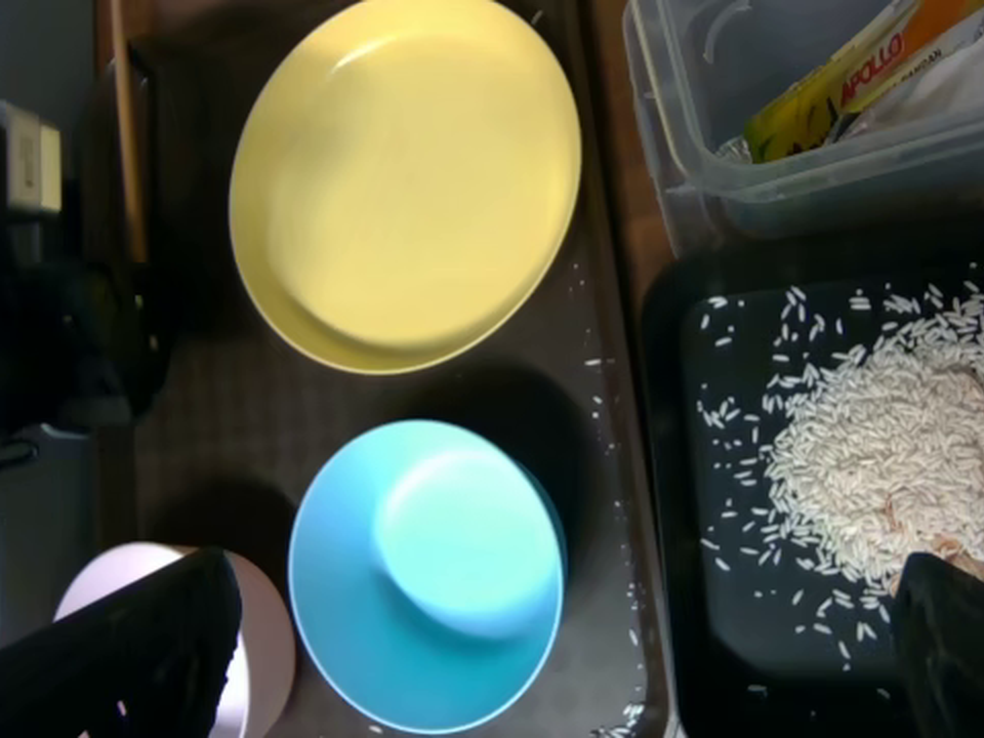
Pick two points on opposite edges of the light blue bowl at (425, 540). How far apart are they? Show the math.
True size ≈ 11.3 cm
Edge pixels: (290, 577), (562, 577)
Size in the image = 562 − 290 = 272 px
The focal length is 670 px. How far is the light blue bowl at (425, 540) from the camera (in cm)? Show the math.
Distance = focal length × true size / size in the image = 670 × 11.3 / 272 = 27.8 cm
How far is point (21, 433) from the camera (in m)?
0.254
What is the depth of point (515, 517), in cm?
29.2
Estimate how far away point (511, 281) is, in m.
0.304
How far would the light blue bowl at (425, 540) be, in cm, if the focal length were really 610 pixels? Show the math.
Distance = focal length × true size / size in the image = 610 × 11.3 / 272 = 25.3 cm
